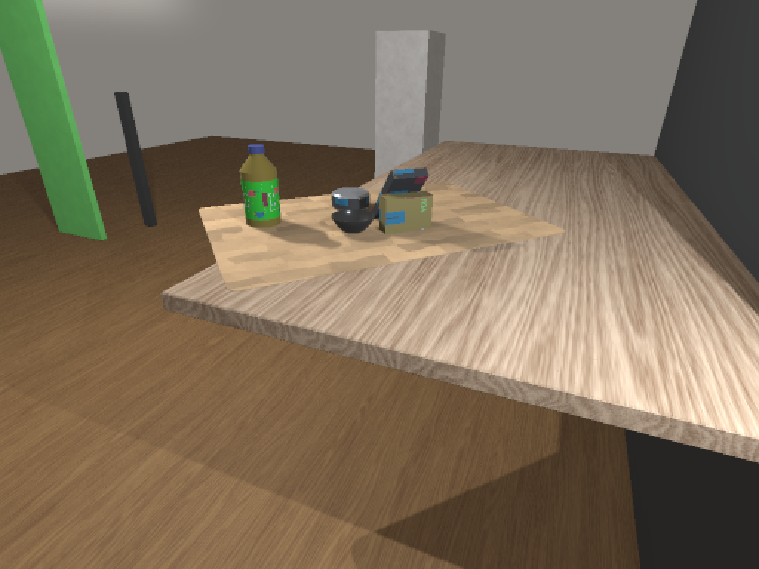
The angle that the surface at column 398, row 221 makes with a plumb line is 0 degrees.
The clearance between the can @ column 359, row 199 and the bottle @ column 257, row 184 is 12.9 centimeters.
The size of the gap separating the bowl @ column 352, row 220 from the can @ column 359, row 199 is 7.3 centimeters.
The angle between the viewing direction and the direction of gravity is 64 degrees.
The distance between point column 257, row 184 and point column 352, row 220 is 19.2 centimeters.
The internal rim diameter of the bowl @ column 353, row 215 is 8.0 centimeters.
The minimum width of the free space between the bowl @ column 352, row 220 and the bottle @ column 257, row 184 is 11.1 centimeters.
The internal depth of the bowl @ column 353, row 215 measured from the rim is 2.7 centimeters.
